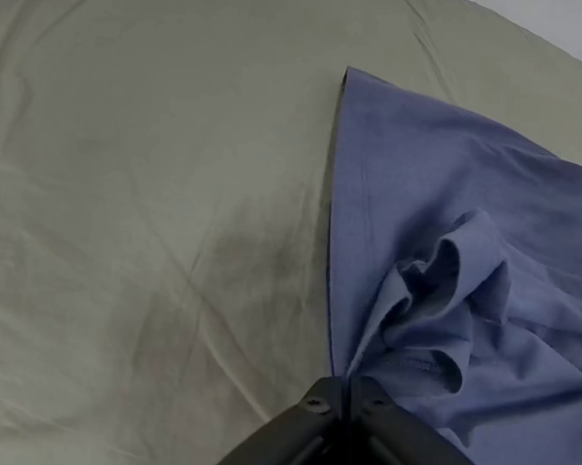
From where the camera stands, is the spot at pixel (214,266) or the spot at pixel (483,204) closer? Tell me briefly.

Looks like the spot at pixel (214,266).

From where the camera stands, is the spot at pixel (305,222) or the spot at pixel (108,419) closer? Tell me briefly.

Looks like the spot at pixel (108,419).

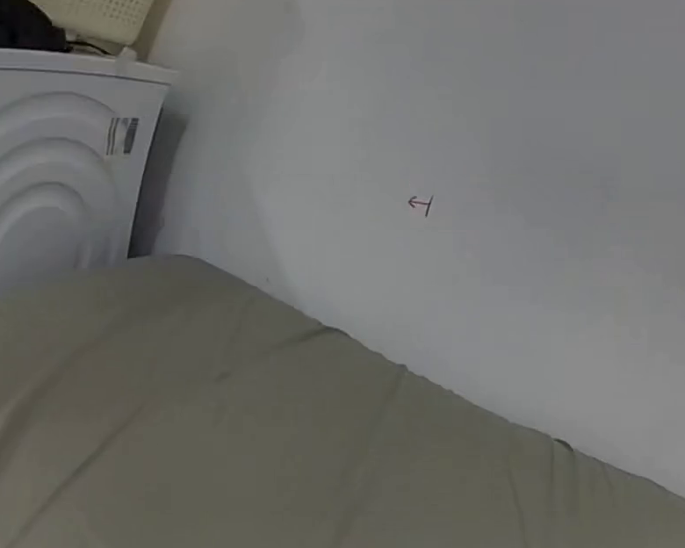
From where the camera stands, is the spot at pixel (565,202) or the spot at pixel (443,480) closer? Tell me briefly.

Looks like the spot at pixel (443,480).

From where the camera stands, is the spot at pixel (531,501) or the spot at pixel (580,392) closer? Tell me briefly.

Looks like the spot at pixel (531,501).

